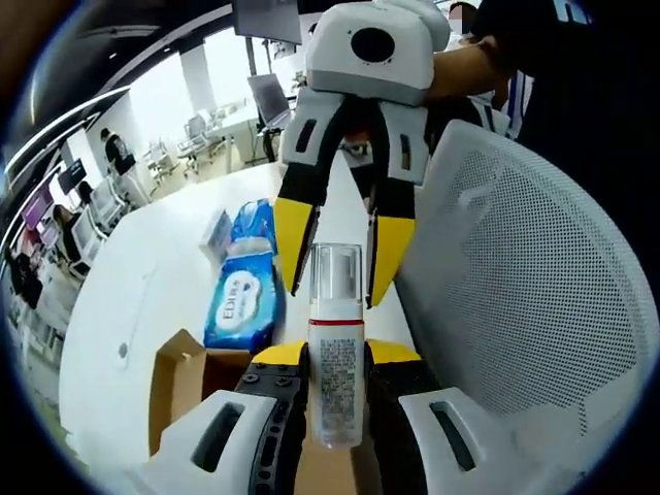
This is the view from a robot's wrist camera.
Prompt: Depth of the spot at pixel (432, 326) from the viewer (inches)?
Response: 11.0 inches

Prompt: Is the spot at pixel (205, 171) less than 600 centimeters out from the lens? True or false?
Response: true

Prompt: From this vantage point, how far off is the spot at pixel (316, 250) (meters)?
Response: 0.121 meters

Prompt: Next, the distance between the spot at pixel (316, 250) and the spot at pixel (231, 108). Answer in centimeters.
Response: 480.8 centimeters

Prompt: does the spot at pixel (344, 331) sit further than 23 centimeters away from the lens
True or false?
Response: false

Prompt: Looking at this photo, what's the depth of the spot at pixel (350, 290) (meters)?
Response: 0.108 meters

